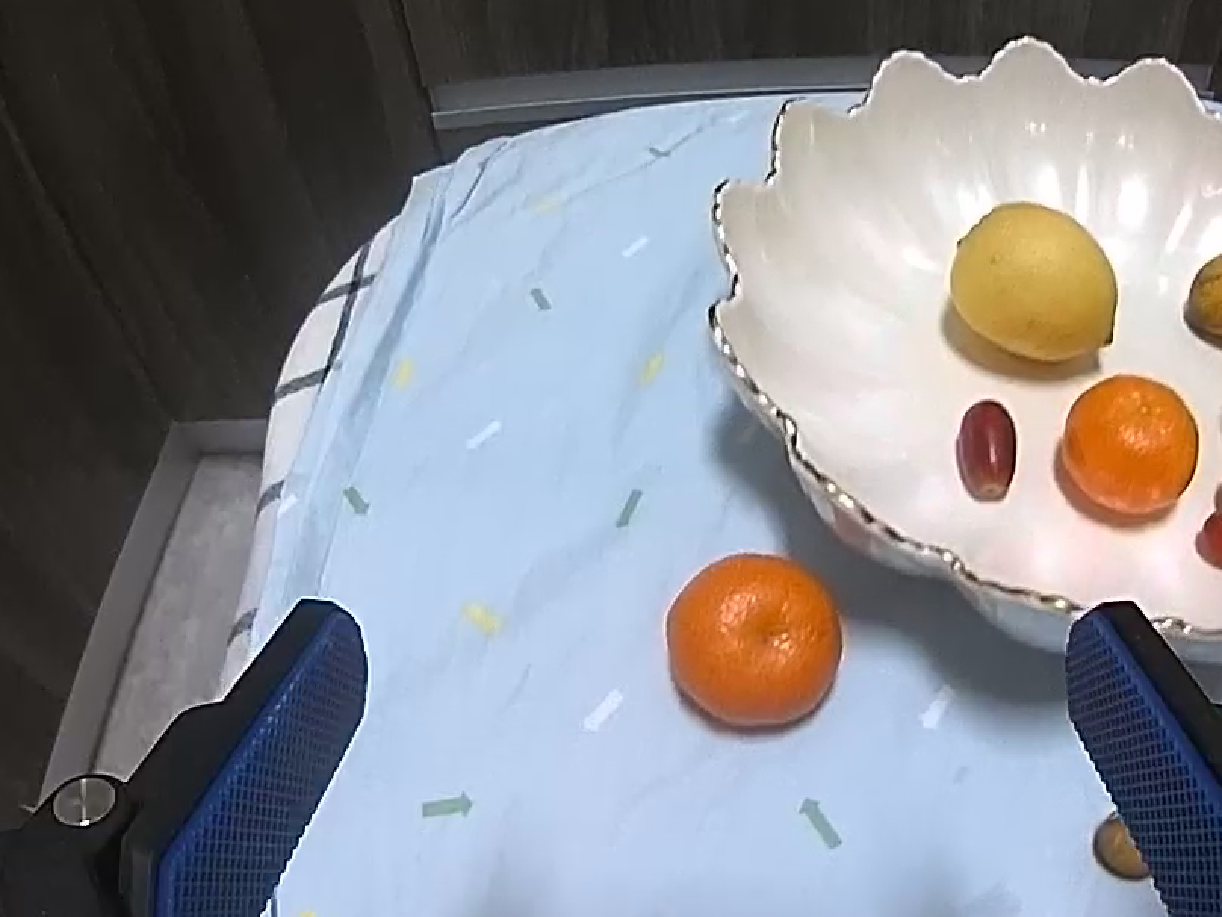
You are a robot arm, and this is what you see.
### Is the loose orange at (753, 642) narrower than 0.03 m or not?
nope

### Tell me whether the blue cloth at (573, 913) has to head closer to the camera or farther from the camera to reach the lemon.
farther

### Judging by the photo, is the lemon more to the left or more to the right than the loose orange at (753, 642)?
right

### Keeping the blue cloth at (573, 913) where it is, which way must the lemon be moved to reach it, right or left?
left

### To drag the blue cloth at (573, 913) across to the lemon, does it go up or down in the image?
up

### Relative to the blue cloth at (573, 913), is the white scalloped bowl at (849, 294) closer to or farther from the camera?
farther

